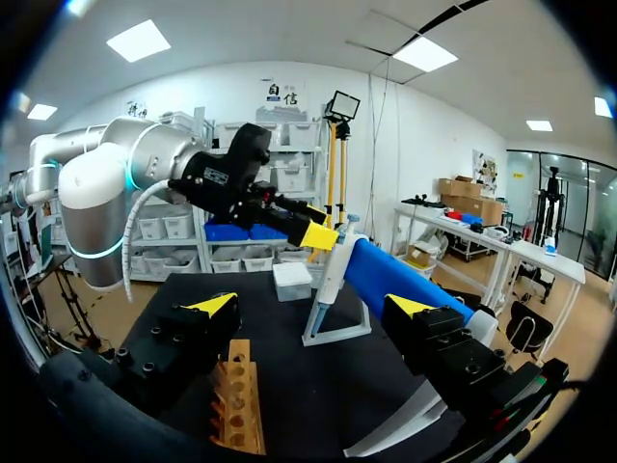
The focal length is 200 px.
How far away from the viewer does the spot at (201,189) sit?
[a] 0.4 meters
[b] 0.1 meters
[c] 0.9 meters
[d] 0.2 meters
[d]
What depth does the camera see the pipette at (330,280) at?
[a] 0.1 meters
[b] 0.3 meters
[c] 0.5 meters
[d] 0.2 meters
[b]
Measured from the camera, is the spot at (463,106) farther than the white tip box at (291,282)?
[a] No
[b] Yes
[b]
